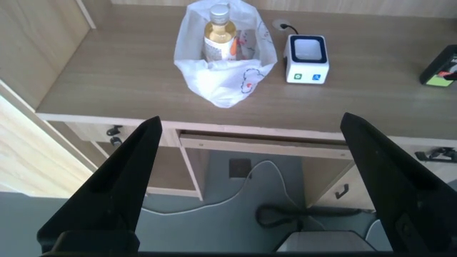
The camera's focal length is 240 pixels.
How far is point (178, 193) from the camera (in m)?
1.14
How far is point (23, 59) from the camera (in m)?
0.52
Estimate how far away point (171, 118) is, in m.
0.55
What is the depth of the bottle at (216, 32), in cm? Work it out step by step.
Physical size ≈ 6.5 cm
Endpoints: (205, 33), (236, 32)
Size in the image = √((236 − 205)² + (33 − 32)²) = 31 px
Distance from the camera = focal length × physical size ÷ size in the image = 240 × 6.5 ÷ 31 = 50.3 cm
